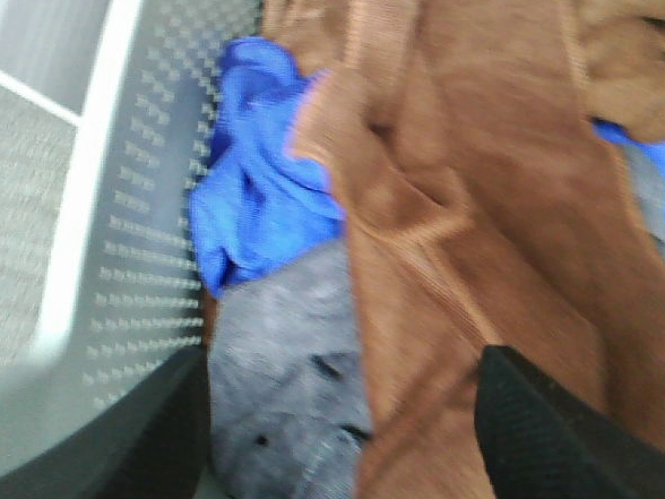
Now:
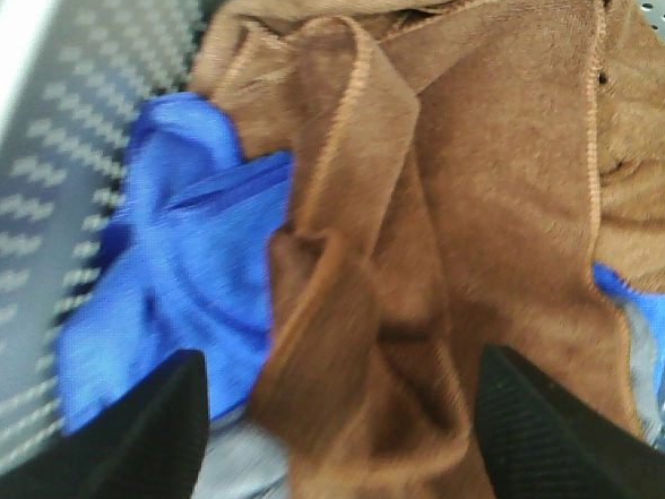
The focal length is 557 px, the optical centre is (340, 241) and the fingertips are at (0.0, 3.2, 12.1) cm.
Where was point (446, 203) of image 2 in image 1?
[453, 83]
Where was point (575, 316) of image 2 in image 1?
[573, 153]
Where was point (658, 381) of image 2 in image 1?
out of view
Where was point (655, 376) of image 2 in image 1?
out of view
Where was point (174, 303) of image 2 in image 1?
[261, 174]
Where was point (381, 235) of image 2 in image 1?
[399, 106]
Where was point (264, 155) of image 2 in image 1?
[314, 73]
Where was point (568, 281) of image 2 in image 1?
[565, 128]
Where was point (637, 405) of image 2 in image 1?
[648, 227]
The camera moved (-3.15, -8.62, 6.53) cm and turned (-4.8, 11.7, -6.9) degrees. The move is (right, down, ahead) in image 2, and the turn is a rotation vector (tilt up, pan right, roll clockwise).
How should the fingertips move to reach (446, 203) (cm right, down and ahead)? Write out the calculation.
Match in image 1: (453, 83)
Lens distortion: small
Without the rotation = (453, 83) rotated by (4.8, -11.7, 6.9) degrees = (360, 44)
Disparity in y = 44 − 203 = -159 px
Pixels from centre = 44 − 241 = -197 px
Depth = (focal length × move down − pixels from centre × move ahead) / disparity = (557 × (-8.62) − (-197) × 6.53) / (-159) = (-4801.34 − (-1286.41)) / (-159) = -3514.93 / (-159) = 22.1 cm
Right of the camera = (x − centre x) × depth / focal length = (446 − 340) × 22.1 / 557 = 4.2 cm
Down from the camera = (y − centre y) × depth / focal length = (203 − 241) × 22.1 / 557 = -1.5 cm
Offset = (right, down, depth) − fingertips = (4.2, -1.5, 22.1) − (0.0, 3.2, 12.1) = (4.2, -4.7, 10.0) cm
Between the fingers? no
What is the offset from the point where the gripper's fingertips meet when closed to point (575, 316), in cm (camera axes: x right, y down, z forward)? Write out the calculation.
Match in image 1: (573, 153)
Lens distortion: small
Without the rotation = (573, 153) rotated by (4.8, -11.7, 6.9) degrees = (462, 132)
Disparity in y = 132 − 316 = -184 px
Pixels from centre = 132 − 241 = -109 px
Depth = (focal length × move down − pixels from centre × move ahead) / disparity = (557 × (-8.62) − (-109) × 6.53) / (-184) = (-4801.34 − (-711.77)) / (-184) = -4089.57 / (-184) = 22.2 cm
Right of the camera = (x − centre x) × depth / focal length = (575 − 340) × 22.2 / 557 = 9.4 cm
Down from the camera = (y − centre y) × depth / focal length = (316 − 241) × 22.2 / 557 = 3.0 cm
Offset = (right, down, depth) − fingertips = (9.4, 3.0, 22.2) − (0.0, 3.2, 12.1) = (9.4, -0.2, 10.1) cm
Between the fingers? no
